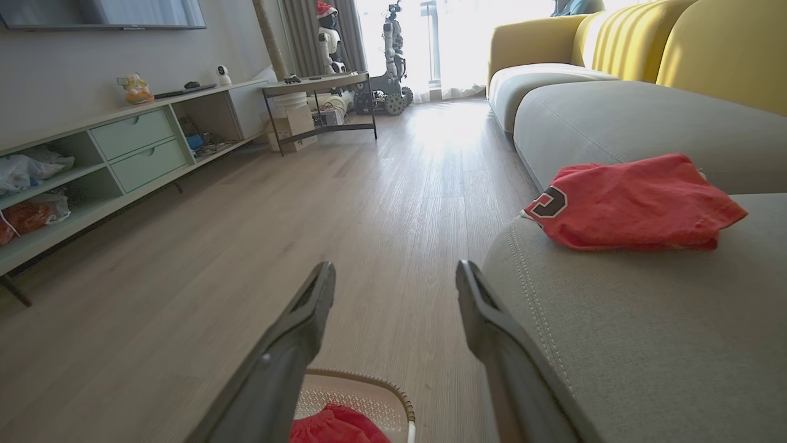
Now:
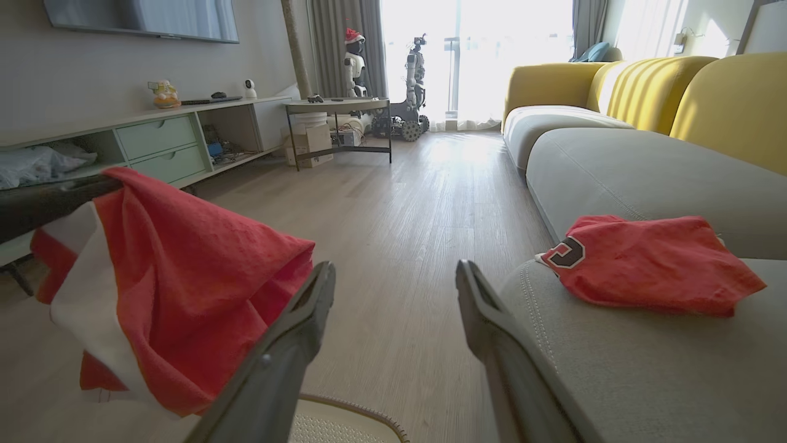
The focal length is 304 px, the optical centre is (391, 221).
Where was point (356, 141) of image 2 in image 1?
[340, 120]
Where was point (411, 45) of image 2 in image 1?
[386, 13]
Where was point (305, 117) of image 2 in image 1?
[284, 100]
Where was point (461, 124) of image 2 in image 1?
[445, 93]
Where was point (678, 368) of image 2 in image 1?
[662, 302]
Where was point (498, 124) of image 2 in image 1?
[483, 89]
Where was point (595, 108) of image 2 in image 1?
[580, 63]
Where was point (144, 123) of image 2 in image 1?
[117, 121]
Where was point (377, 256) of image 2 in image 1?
[370, 232]
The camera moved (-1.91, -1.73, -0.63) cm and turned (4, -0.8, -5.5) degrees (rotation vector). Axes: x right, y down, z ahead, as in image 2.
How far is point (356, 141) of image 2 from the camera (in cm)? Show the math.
In image 1: (340, 120)
Lens distortion: small
Corrected for the turn = (340, 120) rotated by (-4, 0.8, 5.5) degrees = (354, 139)
Shift in x = 354 - 356 = -2 px, too small to triangulate
Depth ≈ 309.4 cm
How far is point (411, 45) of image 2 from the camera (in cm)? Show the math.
In image 1: (386, 13)
Lens distortion: small
Corrected for the turn = (386, 13) rotated by (-4, 0.8, 5.5) degrees = (408, 43)
Shift in x = 408 - 411 = -3 px, too small to triangulate
Depth ≈ 322.7 cm
